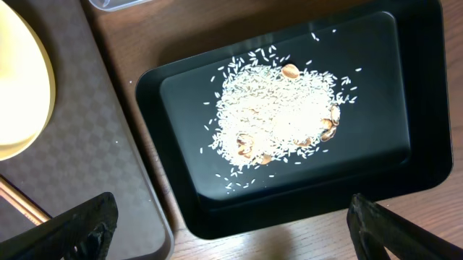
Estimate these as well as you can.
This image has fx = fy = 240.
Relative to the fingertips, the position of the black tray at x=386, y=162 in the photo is higher.
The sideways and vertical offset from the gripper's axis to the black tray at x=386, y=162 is 0.176 meters to the right and 0.072 meters down.
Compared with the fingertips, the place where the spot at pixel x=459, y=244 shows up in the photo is lower.
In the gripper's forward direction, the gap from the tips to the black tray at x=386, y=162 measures 0.153 meters.
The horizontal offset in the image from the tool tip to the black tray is 0.176 meters to the right.
